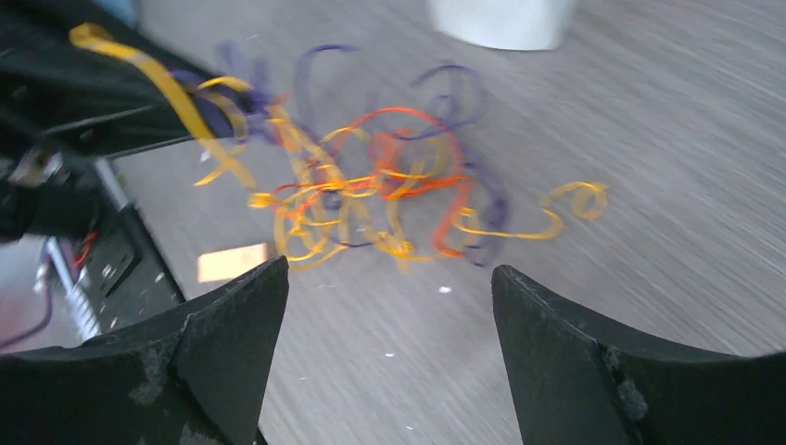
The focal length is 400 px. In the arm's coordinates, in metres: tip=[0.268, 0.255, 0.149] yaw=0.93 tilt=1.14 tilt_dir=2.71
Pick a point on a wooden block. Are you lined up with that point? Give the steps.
Wooden block: at (221, 264)
Going straight down, the gripper lands at: (470, 289)
Error right in the picture ≈ -0.215 m
Error up in the picture ≈ 0.023 m
Picture right, in the arm's axes = (cos(yaw), sin(yaw)) = (cos(0.93), sin(0.93)) = (0.598, 0.802)
Picture up, in the arm's axes = (-sin(yaw), cos(yaw)) = (-0.802, 0.598)
Move = error right × picture right + error up × picture up = -0.215 × (0.598, 0.802) + 0.023 × (-0.802, 0.598) = (-0.147, -0.159) m
Target = tip + move = (0.268, 0.255) + (-0.147, -0.159) = (0.121, 0.096) m
Distance to move = √((-0.147)² + (-0.159)²) = 0.217 m
Lined up (within 0.02 m)? 0.217 ≥ 0.02, so no
